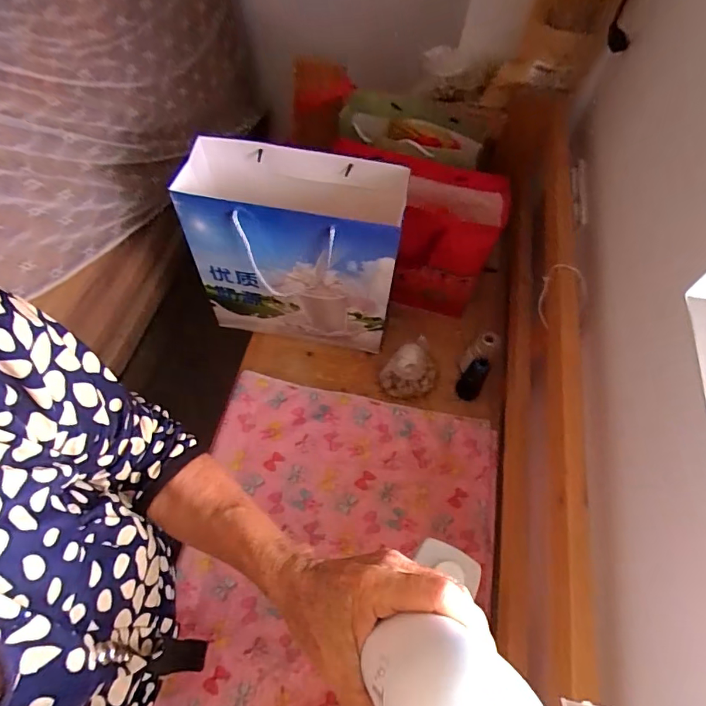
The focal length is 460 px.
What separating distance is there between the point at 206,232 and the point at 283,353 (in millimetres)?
285

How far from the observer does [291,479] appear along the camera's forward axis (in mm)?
778

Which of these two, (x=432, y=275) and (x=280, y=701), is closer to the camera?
(x=280, y=701)

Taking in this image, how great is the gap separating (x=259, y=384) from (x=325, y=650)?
62.2 cm

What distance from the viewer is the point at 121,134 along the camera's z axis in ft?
2.562

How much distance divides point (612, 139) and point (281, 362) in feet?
2.906

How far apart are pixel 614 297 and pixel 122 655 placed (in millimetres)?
1323

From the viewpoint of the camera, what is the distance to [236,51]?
1.062 m

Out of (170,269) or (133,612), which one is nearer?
(133,612)

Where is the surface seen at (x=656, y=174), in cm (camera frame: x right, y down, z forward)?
(70.1, -41.1, 106.1)

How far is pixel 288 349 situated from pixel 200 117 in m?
0.569

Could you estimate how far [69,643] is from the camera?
9.18 inches

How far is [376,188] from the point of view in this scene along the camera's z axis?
0.718 metres

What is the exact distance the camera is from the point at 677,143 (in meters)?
0.980

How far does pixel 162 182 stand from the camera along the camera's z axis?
34.08 inches

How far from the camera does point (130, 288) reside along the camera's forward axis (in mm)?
948

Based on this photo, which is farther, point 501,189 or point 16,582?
point 501,189

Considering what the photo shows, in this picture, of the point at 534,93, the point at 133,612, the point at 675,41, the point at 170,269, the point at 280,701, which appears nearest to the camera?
the point at 133,612

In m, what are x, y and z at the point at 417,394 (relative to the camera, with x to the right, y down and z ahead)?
(0.122, 0.079, 0.865)

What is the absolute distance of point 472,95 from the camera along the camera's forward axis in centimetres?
88.5

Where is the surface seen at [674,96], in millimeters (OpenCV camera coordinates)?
(617, -492, 884)

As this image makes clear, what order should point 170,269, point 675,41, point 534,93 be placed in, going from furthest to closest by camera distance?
point 170,269 → point 534,93 → point 675,41

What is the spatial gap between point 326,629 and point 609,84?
3.391 feet
